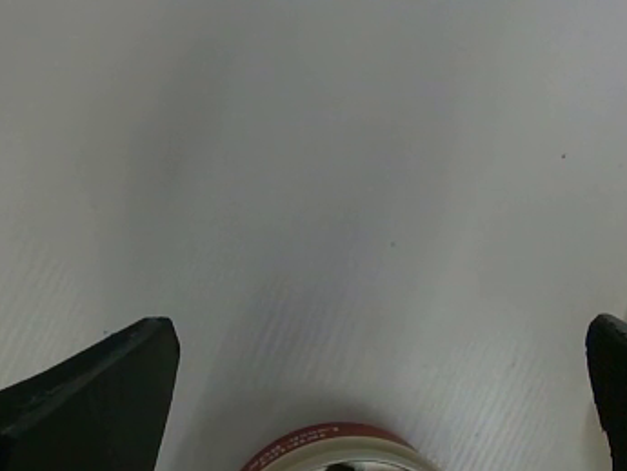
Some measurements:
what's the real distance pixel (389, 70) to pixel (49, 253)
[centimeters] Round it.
About 18 centimeters.
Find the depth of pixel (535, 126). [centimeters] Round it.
About 35 centimeters.
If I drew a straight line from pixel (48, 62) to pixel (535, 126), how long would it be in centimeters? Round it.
About 23 centimeters.
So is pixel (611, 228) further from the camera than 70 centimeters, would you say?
No.
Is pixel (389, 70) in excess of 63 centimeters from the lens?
No.
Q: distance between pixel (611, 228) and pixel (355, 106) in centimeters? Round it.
About 15 centimeters.
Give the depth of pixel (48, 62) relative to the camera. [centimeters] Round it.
About 32 centimeters.
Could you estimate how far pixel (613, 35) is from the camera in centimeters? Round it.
About 36 centimeters.
